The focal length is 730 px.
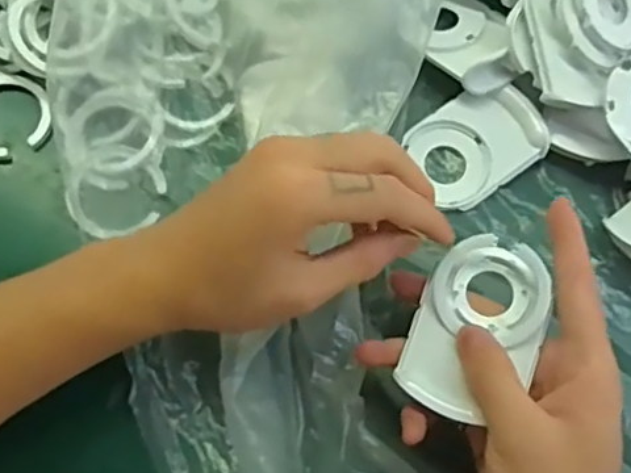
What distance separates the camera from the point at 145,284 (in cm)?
29.4

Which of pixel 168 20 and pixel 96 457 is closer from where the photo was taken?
pixel 96 457

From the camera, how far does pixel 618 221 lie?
1.295 feet

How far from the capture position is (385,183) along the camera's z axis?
0.963ft

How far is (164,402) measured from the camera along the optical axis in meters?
0.35

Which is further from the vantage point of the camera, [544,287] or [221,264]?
[544,287]

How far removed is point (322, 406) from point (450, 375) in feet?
0.21

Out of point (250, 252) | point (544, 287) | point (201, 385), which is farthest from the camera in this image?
point (201, 385)

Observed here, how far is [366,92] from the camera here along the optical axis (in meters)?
0.39

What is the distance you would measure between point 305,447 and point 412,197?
0.453ft

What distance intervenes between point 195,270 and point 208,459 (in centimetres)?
10.5

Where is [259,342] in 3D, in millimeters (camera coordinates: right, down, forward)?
(-26, 49, 339)

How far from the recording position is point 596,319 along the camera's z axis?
12.09 inches

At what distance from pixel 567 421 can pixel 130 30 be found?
1.024 ft

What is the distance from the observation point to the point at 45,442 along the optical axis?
0.34 metres

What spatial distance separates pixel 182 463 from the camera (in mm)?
341

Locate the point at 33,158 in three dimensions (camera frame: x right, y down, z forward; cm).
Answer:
(-15.3, -4.3, 40.3)

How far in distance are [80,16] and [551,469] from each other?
12.96 inches

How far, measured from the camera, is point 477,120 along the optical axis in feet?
1.37

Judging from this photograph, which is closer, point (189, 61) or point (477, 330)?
point (477, 330)

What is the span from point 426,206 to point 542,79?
0.14m

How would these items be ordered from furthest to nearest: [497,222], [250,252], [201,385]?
[497,222] > [201,385] > [250,252]

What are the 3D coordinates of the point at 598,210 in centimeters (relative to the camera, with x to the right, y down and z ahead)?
(16.2, -1.5, 41.3)
